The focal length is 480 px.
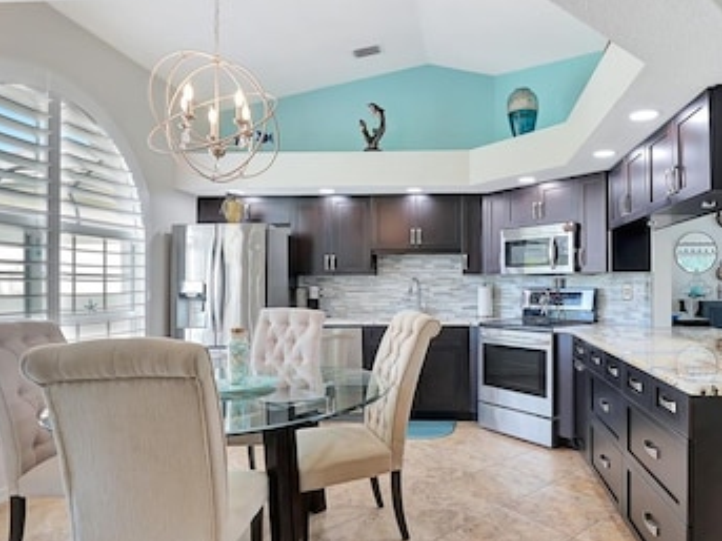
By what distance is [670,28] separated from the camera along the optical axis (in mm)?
1514

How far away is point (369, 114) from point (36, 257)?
9.88 feet

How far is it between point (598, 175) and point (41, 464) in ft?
12.4

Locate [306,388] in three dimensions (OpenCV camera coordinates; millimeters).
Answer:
(-207, 532, 2188)

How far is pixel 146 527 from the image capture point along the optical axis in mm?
1542

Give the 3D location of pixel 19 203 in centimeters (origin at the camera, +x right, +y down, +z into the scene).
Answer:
(-190, -37, 327)

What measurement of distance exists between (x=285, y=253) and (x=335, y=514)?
8.16ft

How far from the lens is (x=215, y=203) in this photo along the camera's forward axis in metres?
4.98

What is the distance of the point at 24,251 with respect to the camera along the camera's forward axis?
3306mm

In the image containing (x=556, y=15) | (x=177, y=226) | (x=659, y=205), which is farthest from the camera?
(x=177, y=226)

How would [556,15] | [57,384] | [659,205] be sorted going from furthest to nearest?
[556,15] → [659,205] → [57,384]

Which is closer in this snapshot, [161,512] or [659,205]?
[161,512]

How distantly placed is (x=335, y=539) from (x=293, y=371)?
2.83 feet

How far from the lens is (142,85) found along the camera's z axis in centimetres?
437

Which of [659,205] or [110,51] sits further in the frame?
[110,51]

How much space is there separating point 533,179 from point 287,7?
2.25m

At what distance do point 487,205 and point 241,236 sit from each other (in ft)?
7.11

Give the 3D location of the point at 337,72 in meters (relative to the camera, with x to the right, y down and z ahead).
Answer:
(-0.13, -1.88, 4.82)

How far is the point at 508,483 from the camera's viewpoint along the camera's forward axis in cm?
276

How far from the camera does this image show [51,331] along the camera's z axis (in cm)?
272

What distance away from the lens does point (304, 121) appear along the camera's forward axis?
5133 mm

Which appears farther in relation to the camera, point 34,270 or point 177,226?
point 177,226

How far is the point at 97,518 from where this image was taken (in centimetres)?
156
